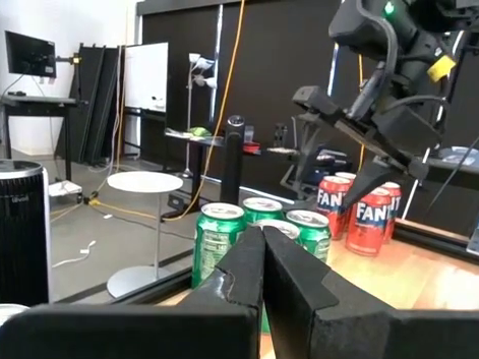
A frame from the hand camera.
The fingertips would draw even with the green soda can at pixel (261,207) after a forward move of 29.6 cm.
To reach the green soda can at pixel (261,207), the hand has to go right.
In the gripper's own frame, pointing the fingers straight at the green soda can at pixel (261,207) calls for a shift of 3.6 cm right and 11.7 cm down.
